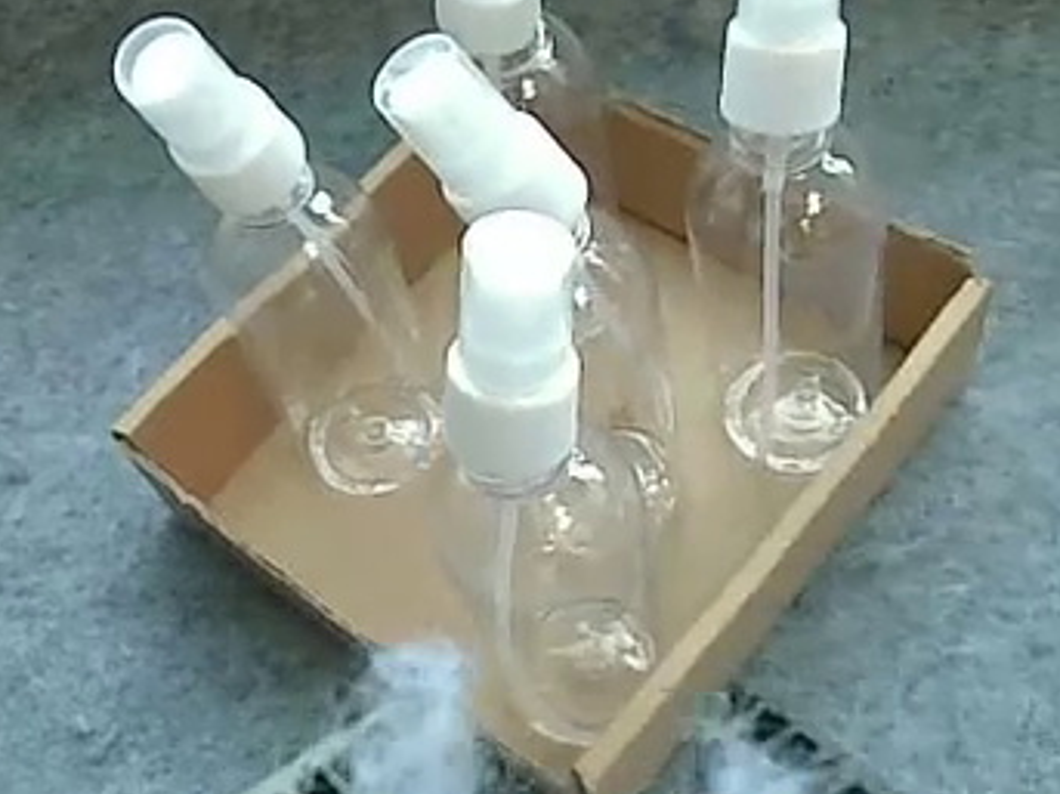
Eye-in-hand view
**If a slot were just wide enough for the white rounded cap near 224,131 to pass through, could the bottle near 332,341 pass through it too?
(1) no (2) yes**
1

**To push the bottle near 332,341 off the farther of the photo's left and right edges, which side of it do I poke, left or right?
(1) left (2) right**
1

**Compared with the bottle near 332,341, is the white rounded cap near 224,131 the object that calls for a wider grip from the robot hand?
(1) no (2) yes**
1

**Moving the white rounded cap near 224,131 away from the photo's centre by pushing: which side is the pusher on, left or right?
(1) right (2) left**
1

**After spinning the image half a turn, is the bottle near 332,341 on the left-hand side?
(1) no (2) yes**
1

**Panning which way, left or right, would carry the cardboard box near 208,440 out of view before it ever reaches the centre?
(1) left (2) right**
2

